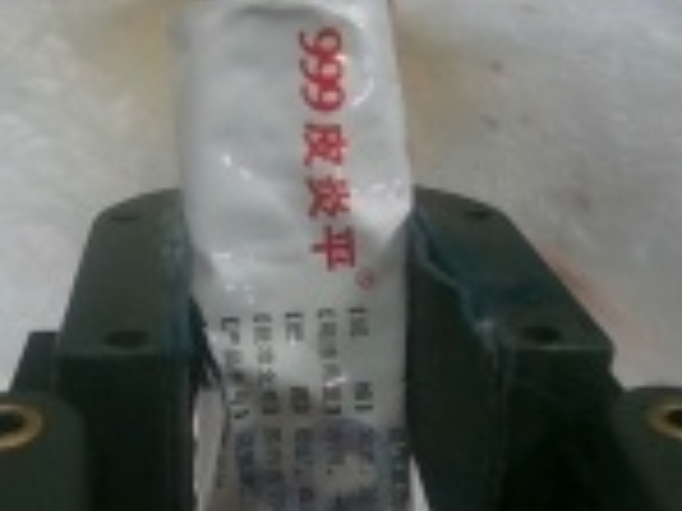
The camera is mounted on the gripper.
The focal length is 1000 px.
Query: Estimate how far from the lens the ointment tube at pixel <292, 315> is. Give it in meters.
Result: Roughly 0.092 meters.
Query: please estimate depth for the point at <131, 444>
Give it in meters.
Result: Roughly 0.078 meters.
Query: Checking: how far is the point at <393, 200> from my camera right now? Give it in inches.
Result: Roughly 3.6 inches.
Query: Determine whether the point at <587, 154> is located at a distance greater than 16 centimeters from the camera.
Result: Yes.
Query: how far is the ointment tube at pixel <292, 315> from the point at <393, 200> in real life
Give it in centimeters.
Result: Roughly 1.4 centimeters.
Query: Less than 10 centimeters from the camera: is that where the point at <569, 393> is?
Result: Yes.
